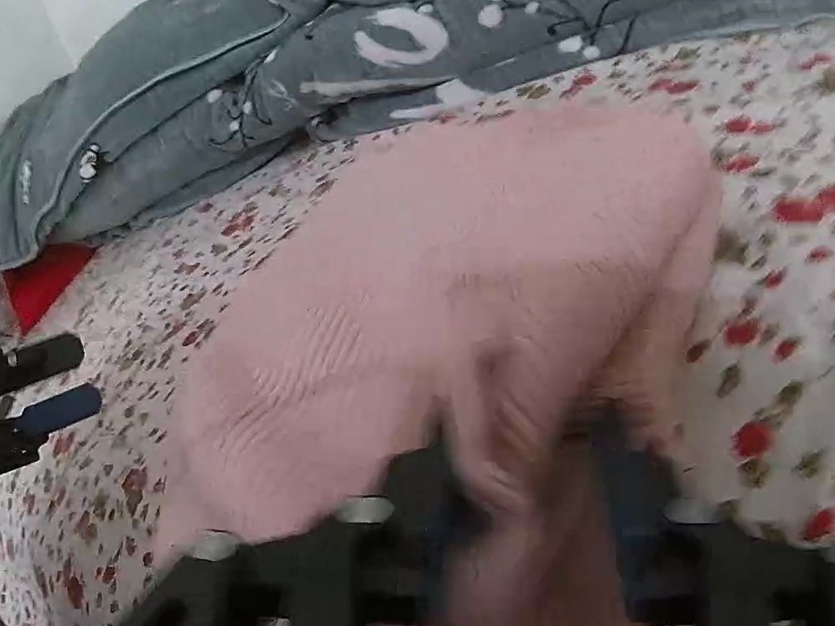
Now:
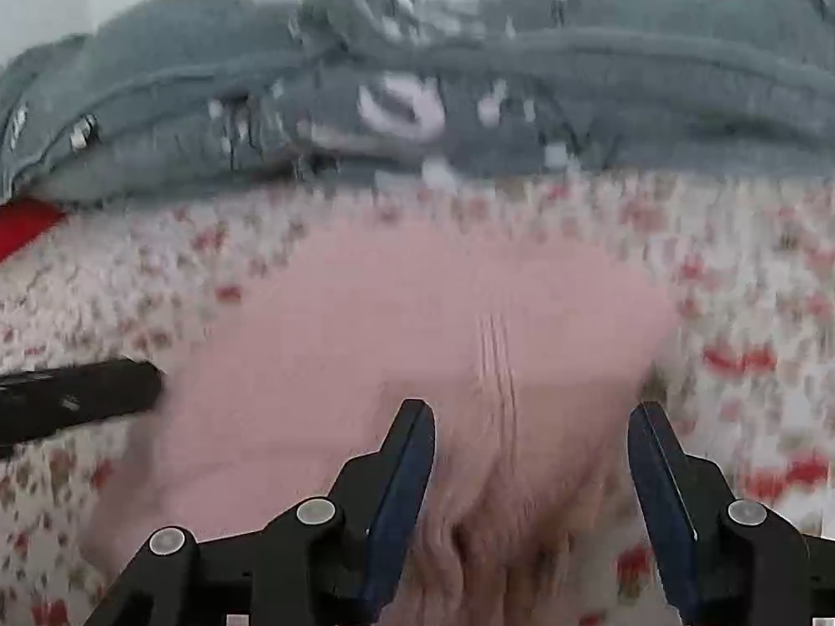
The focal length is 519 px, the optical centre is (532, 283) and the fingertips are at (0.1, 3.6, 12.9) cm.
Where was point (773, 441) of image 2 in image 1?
out of view
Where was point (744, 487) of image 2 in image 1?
out of view
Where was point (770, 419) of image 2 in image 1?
out of view
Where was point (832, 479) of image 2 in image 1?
out of view
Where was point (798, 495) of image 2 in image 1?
out of view
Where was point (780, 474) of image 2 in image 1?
out of view
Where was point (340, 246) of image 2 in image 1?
[366, 183]
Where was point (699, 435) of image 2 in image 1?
[789, 283]
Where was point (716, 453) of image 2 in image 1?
[811, 302]
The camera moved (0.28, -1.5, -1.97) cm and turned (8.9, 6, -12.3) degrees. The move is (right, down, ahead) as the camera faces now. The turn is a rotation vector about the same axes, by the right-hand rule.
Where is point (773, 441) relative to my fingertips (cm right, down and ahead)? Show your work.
In image 1: out of view, so can't triangulate
Estimated depth: about 18.2 cm
Right of the camera: about 9.5 cm
Down from the camera: about 6.2 cm
From the fingertips = (right, down, depth) - fingertips = (9.5, 6.2, 18.2) - (0.1, 3.6, 12.9) = (9.4, 2.6, 5.3) cm
Between the fingers? no
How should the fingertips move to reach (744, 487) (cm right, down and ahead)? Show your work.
In image 1: out of view, so can't triangulate
Estimated depth: about 15.8 cm
Right of the camera: about 7.3 cm
Down from the camera: about 7.0 cm
From the fingertips = (right, down, depth) - fingertips = (7.3, 7.0, 15.8) - (0.1, 3.6, 12.9) = (7.2, 3.4, 2.9) cm
Between the fingers? no
